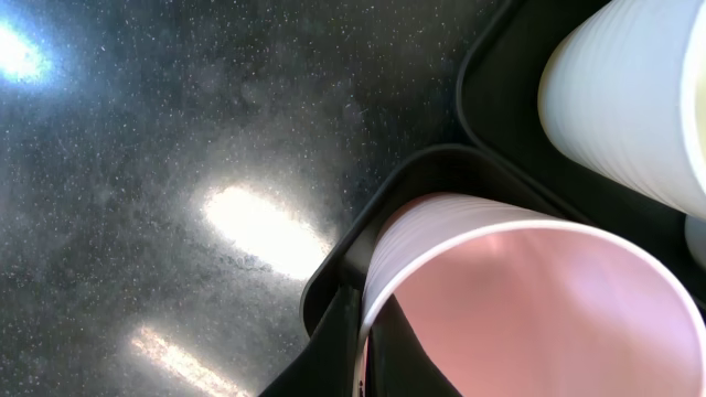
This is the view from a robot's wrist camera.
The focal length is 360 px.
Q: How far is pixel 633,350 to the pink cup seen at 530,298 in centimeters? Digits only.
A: 3.9
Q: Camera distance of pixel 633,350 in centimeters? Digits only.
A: 9.5
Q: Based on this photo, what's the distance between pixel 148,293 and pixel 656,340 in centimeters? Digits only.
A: 19.1
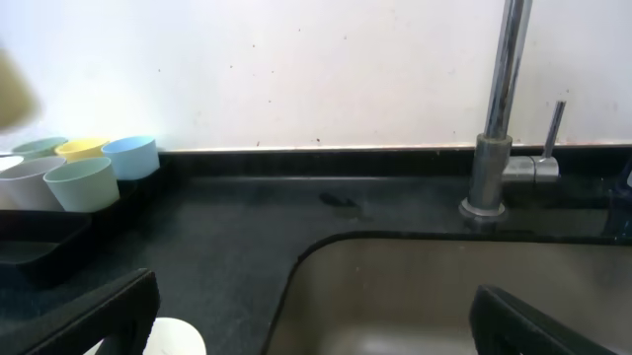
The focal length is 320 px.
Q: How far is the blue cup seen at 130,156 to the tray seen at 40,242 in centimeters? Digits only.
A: 15.7
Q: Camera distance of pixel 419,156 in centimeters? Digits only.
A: 46.0
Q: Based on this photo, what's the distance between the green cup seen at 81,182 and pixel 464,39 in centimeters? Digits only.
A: 50.2
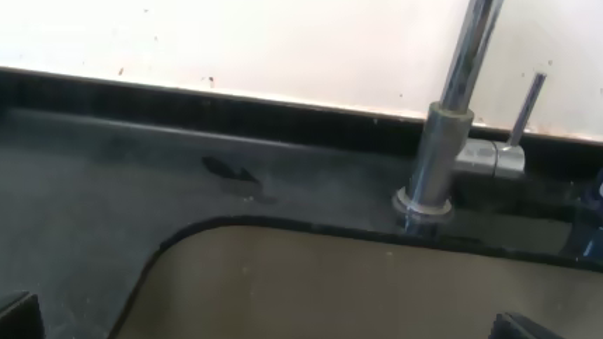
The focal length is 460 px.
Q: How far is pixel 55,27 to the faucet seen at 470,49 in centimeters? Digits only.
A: 39.9
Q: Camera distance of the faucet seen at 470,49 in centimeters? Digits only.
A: 35.7
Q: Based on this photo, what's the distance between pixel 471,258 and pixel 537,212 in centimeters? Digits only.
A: 11.8
